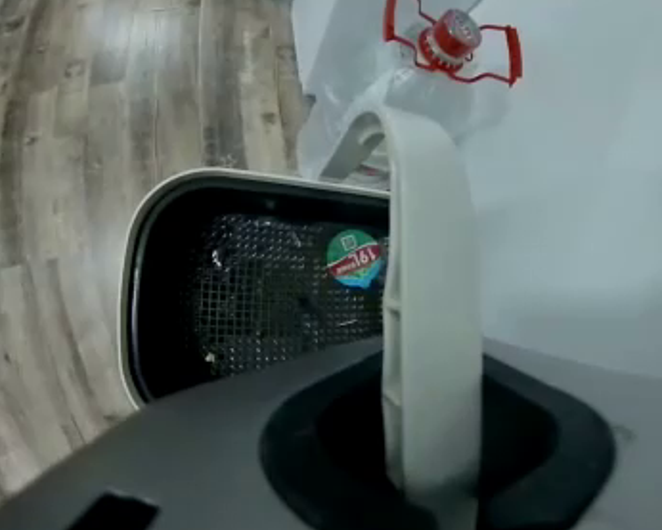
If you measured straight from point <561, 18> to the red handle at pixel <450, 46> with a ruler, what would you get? 21.5 centimetres
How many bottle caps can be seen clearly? Just one
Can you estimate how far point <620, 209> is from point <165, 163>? 91.5 centimetres
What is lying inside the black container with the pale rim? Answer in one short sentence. A round, colorful label with 19L printed on it is lying inside.
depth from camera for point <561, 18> 23.4 centimetres
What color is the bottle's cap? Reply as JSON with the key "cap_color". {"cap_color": "red"}
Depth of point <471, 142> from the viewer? 52.7 centimetres
